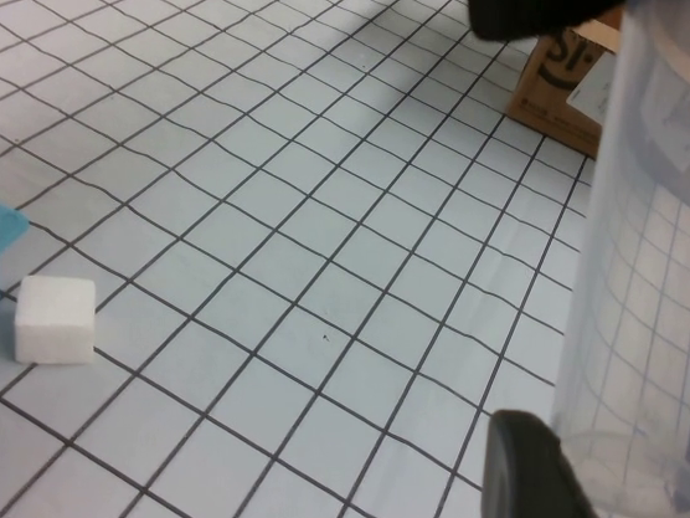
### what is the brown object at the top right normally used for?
it's a cardboard box, normally used for packing and shipping things.

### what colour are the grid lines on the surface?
the grid lines are black.

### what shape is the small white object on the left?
roughly a cube

### Farther one, the spot at (634,280) or the surface at (204,3)?
The surface at (204,3), by depth.

